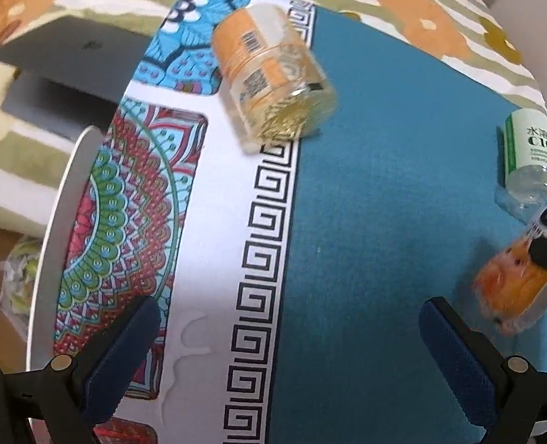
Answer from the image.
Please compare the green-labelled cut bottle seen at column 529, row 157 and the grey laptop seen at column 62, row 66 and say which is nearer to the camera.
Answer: the green-labelled cut bottle
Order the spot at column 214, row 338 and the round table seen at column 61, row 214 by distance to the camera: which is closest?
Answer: the round table seen at column 61, row 214
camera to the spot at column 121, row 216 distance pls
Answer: approximately 168 mm
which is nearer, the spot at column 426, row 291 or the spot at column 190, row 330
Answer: the spot at column 190, row 330
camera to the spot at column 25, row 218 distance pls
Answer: approximately 367 mm
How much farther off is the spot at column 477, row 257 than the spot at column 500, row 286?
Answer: approximately 61 mm
